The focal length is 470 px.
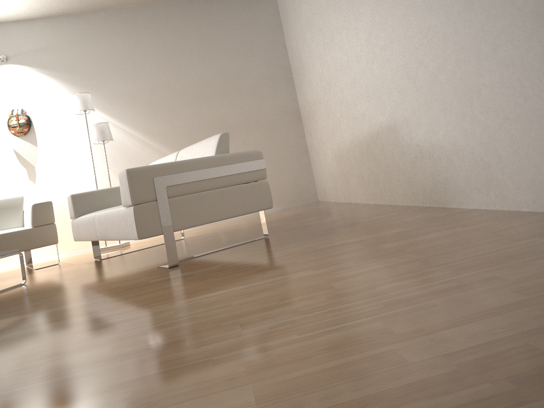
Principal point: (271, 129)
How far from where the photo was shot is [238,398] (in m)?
0.80

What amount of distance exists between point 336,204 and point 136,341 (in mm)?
3587

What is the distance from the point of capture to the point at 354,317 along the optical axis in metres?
1.10

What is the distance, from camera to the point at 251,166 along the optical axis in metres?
2.95

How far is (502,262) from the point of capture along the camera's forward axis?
4.33 feet

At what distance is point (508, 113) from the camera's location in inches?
81.7

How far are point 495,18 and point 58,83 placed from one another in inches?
193

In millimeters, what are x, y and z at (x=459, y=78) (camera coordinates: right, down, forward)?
(963, -261, 2392)

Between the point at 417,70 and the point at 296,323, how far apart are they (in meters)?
2.02

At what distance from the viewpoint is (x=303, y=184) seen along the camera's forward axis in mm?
5745

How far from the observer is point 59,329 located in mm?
1611

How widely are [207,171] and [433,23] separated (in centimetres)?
153

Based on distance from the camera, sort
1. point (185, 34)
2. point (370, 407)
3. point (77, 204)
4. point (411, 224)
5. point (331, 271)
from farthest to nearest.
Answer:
point (185, 34), point (77, 204), point (411, 224), point (331, 271), point (370, 407)

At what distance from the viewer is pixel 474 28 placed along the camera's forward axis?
2201 millimetres

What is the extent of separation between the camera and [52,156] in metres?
5.36

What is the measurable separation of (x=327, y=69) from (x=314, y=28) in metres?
0.48

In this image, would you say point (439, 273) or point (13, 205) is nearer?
point (439, 273)

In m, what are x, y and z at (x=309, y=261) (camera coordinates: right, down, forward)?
(0.16, 0.55, 1.93)

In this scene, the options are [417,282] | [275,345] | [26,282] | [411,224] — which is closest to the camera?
[275,345]

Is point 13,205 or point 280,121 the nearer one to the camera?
point 13,205

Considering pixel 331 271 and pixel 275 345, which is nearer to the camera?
pixel 275 345

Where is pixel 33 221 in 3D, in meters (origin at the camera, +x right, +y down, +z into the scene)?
(-2.10, 0.81, 4.10)

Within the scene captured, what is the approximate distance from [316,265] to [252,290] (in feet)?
1.05
